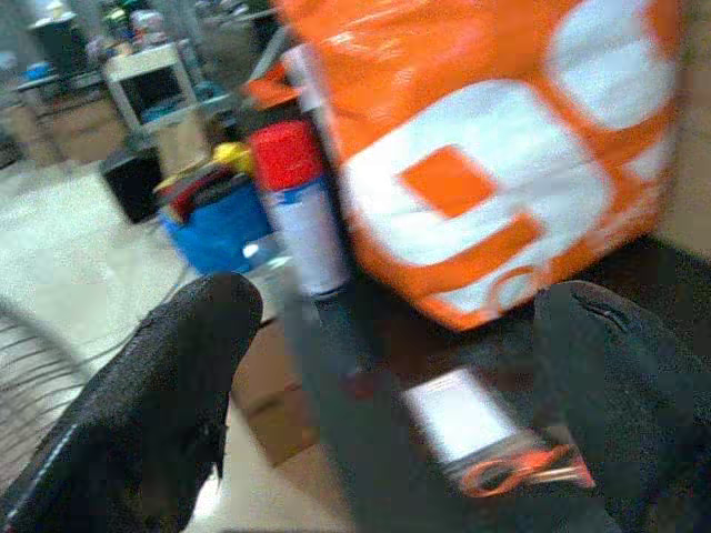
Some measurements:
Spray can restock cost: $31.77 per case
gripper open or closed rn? The gripper is open, with a wide gap between its two dark fingers.
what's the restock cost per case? The restock cost is $31.77 per case.
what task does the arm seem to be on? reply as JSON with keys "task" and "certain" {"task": "possibly reaching toward the items on the dark surface, nothing visibly held yet", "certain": false}
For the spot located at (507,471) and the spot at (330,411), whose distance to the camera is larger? the spot at (330,411)
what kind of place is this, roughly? It looks like a cluttered indoor workspace with a pale, shiny floor and boxes and bags around.
